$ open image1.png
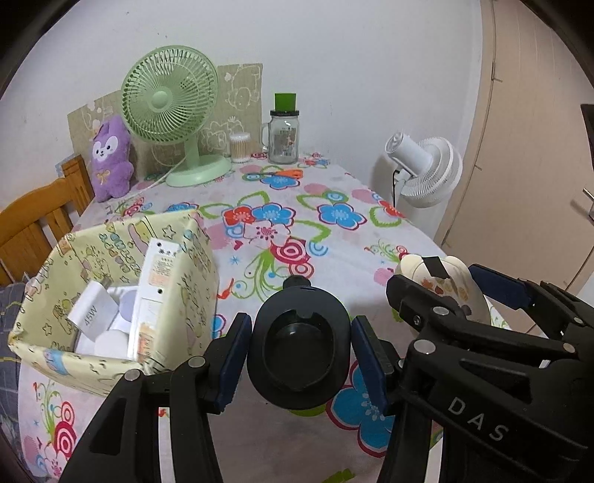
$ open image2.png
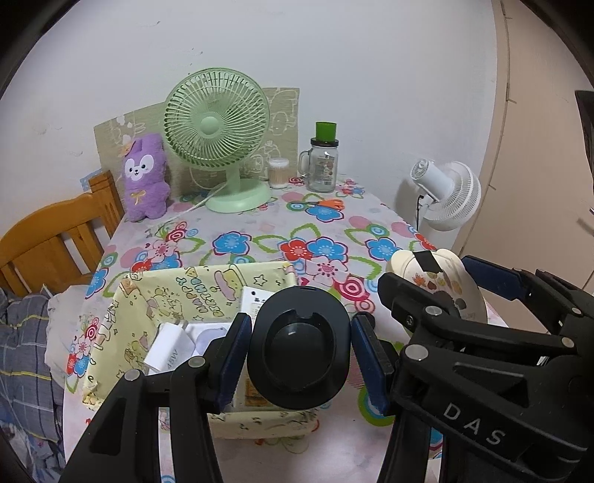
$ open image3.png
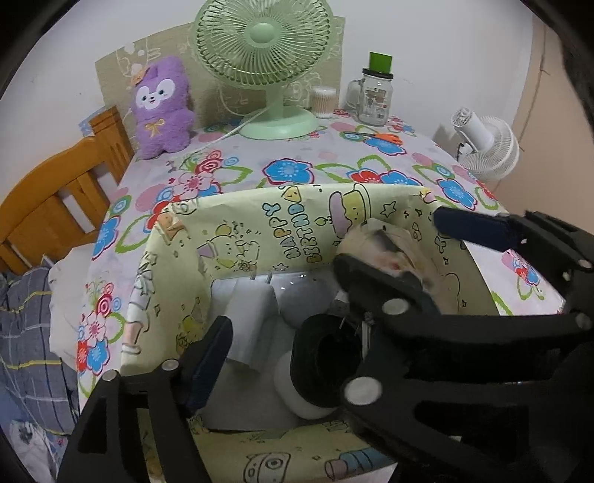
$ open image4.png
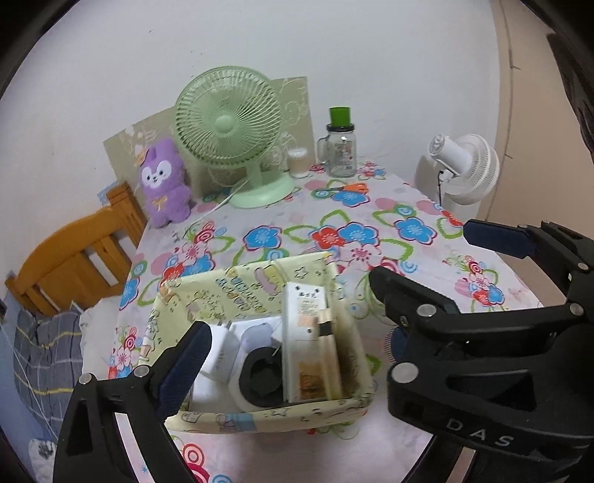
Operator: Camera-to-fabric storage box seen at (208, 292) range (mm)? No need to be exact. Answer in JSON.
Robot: {"estimate_mm": 243}
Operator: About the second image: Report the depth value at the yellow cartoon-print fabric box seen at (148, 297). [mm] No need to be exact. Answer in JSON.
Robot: {"estimate_mm": 228}
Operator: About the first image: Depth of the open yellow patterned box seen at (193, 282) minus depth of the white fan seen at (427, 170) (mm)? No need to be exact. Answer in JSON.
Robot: {"estimate_mm": -486}
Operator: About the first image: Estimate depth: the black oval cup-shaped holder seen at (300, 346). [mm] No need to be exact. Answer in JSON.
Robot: {"estimate_mm": 111}
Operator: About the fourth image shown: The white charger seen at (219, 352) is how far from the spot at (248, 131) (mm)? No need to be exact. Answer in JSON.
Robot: {"estimate_mm": 364}
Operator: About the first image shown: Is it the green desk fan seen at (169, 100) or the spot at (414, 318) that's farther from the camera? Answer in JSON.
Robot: {"estimate": "green desk fan seen at (169, 100)"}
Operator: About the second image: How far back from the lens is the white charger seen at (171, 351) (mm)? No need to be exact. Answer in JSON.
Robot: {"estimate_mm": 195}
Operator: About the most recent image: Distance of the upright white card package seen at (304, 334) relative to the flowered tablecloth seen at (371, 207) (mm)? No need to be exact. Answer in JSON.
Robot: {"estimate_mm": 336}
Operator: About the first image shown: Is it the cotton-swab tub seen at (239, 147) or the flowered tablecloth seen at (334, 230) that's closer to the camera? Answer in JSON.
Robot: {"estimate": "flowered tablecloth"}
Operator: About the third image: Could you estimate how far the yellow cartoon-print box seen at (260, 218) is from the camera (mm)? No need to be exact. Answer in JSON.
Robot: {"estimate_mm": 150}
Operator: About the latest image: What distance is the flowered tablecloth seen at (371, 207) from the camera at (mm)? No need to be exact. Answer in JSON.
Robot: {"estimate_mm": 454}
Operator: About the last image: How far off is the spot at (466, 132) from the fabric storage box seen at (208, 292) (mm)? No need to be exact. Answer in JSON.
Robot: {"estimate_mm": 1179}
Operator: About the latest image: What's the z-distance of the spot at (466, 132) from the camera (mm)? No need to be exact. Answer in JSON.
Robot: {"estimate_mm": 721}
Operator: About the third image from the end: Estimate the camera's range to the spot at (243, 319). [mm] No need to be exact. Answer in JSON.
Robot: {"estimate_mm": 109}
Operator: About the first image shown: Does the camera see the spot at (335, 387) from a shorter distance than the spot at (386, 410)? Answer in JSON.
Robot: {"estimate": false}
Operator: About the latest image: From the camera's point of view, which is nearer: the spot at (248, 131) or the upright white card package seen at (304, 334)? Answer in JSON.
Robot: {"estimate": "upright white card package seen at (304, 334)"}
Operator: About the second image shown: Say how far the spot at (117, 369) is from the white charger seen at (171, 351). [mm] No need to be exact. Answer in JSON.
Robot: {"estimate_mm": 65}
